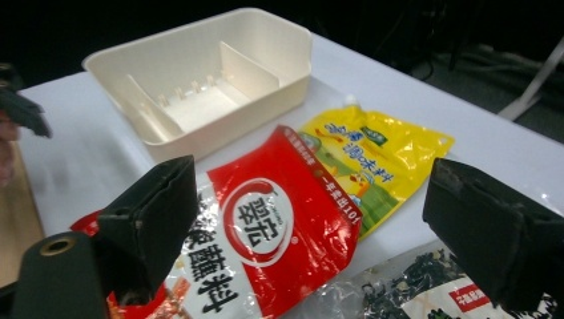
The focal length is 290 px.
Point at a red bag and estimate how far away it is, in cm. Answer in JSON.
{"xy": [266, 233], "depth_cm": 23.8}
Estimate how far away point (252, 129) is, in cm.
35.6
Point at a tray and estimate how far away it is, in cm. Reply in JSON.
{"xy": [206, 87], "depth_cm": 42.5}
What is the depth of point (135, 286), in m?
0.065
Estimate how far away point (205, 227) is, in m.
0.255
